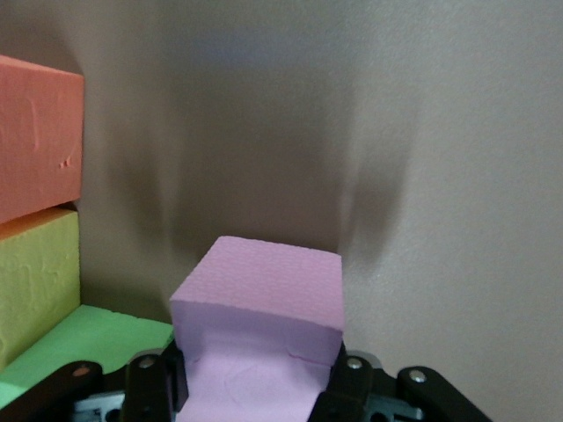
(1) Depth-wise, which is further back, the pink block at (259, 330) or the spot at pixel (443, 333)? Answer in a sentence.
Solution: Between the pink block at (259, 330) and the spot at pixel (443, 333), the object deeper in the scene is the spot at pixel (443, 333).
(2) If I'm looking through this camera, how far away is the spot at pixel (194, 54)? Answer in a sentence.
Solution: In camera coordinates, the spot at pixel (194, 54) has a depth of 0.153 metres.
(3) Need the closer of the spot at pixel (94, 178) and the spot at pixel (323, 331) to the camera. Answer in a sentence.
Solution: The nearer to the camera, of the spot at pixel (94, 178) and the spot at pixel (323, 331), is the spot at pixel (323, 331).
